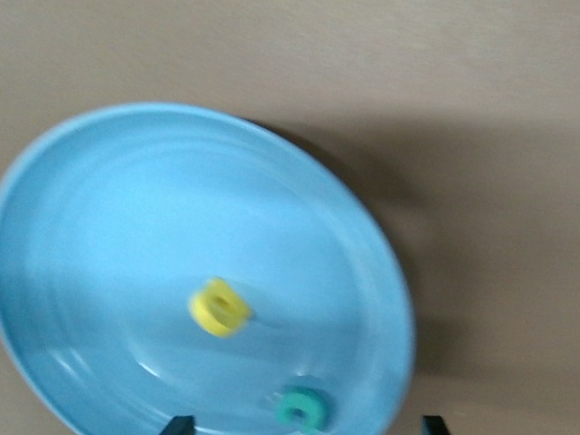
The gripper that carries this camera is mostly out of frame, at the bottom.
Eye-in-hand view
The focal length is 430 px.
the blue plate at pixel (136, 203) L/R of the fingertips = left
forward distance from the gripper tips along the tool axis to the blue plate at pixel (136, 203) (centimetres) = 4.2
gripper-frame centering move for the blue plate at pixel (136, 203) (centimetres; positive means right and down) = (-8.2, -8.8)
